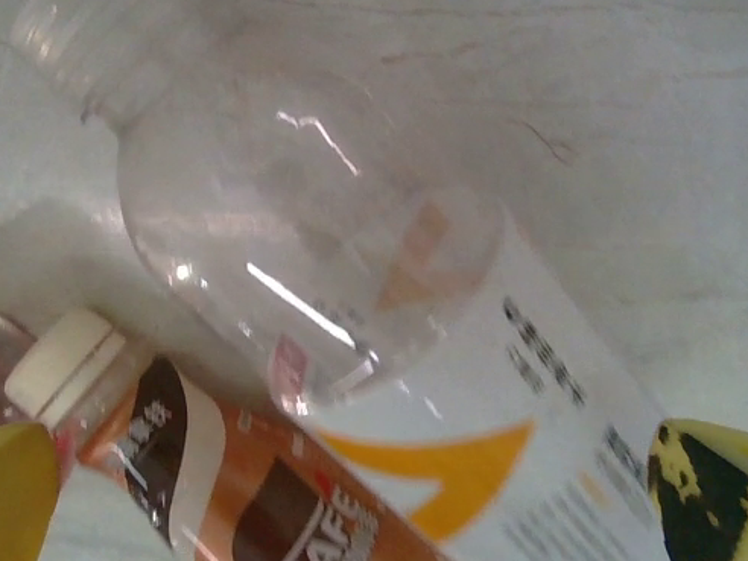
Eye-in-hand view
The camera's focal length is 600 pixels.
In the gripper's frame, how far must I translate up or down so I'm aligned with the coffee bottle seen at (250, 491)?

6.5 cm down

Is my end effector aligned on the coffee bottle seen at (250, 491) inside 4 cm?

No

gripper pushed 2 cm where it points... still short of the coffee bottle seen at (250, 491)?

Yes

